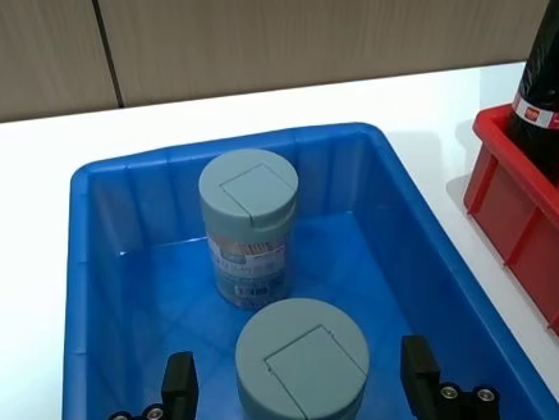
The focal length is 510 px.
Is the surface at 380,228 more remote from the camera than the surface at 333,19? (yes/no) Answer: no
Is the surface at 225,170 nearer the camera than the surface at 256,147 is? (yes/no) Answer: yes
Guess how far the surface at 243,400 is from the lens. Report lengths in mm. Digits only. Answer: 181
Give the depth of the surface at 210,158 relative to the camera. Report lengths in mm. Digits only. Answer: 281
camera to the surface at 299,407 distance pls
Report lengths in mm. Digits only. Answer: 167
